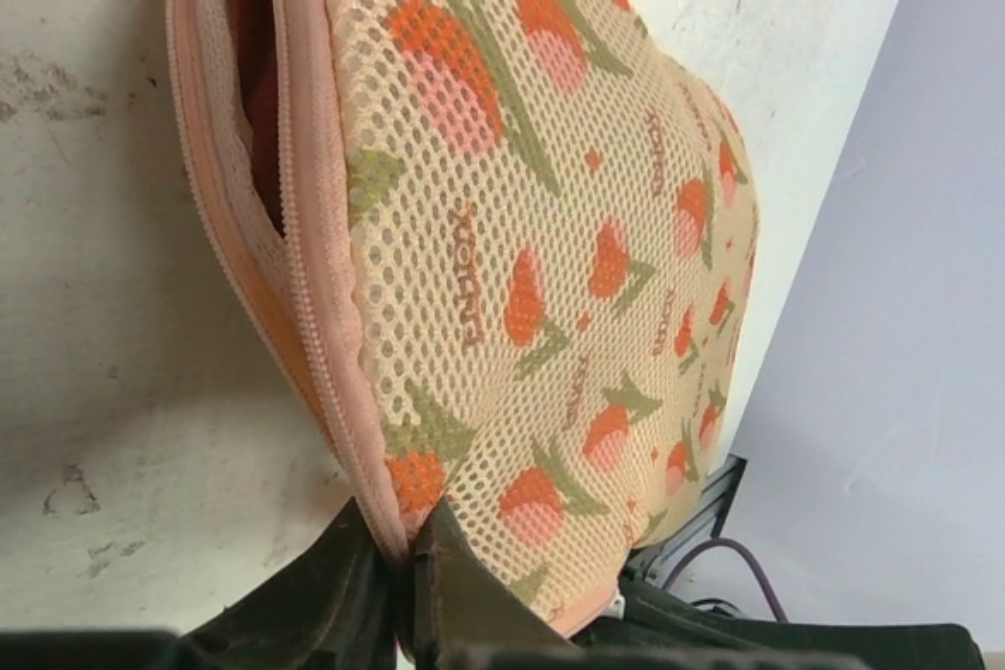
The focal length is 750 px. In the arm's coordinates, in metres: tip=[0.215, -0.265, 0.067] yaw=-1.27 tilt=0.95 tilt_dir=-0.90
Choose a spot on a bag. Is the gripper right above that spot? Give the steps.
Bag: pixel (468, 167)
Where the gripper would land: (218, 408)
Error right in the picture: about 0.020 m
Error up in the picture: about 0.062 m
Picture right, in the arm's axes = (cos(yaw), sin(yaw)) = (cos(-1.27), sin(-1.27)) = (0.296, -0.955)
Picture up, in the arm's axes = (-sin(yaw), cos(yaw)) = (0.955, 0.296)
Move = error right * picture right + error up * picture up = 0.020 * (0.296, -0.955) + 0.062 * (0.955, 0.296) = (0.065, -0.001) m
New position = tip + move = (0.215, -0.265) + (0.065, -0.001) = (0.280, -0.266) m
Length of the move = sqrt(0.065^2 + (-0.001)^2) = 0.065 m
Lined up (within 0.02 m)? 0.065 >= 0.02, so no
